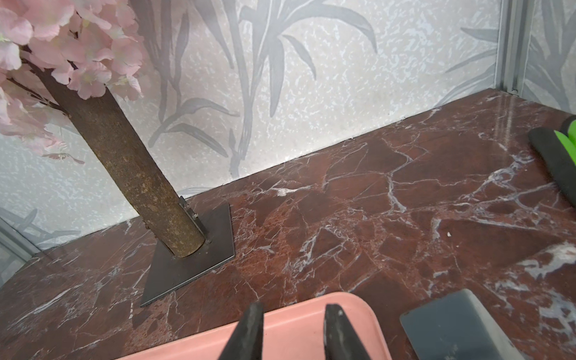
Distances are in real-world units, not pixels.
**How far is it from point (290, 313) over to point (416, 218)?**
7.1 inches.

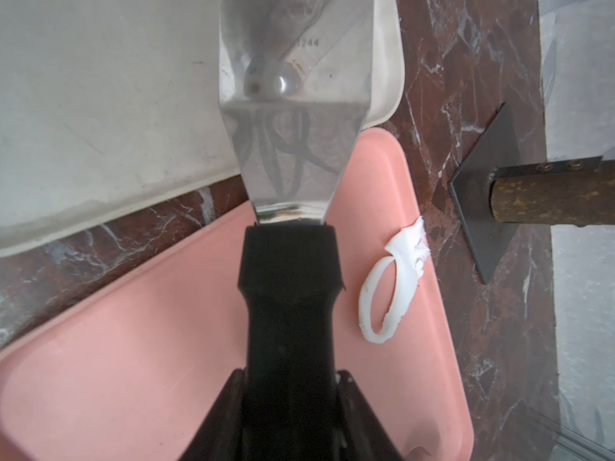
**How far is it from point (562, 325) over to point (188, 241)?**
27.7 inches.

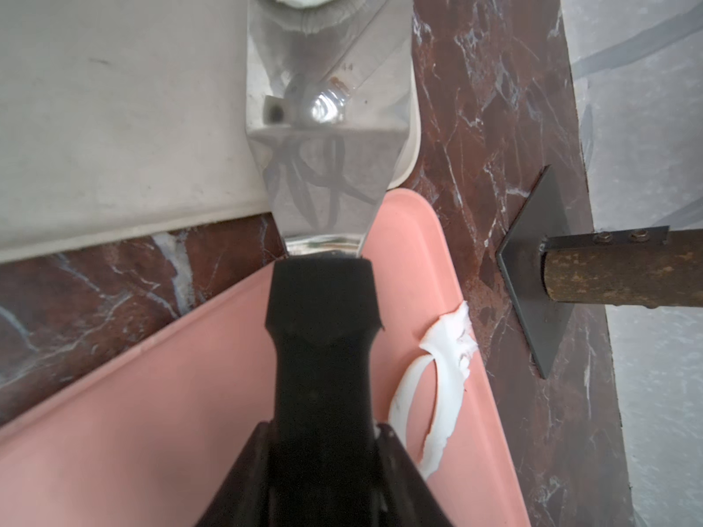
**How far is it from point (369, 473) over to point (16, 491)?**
3.8 inches.

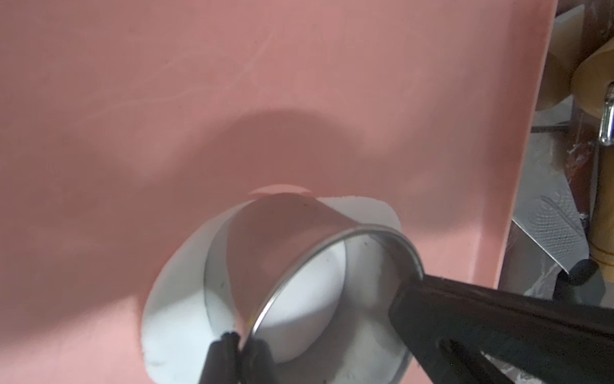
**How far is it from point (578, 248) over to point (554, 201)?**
1.2 inches.

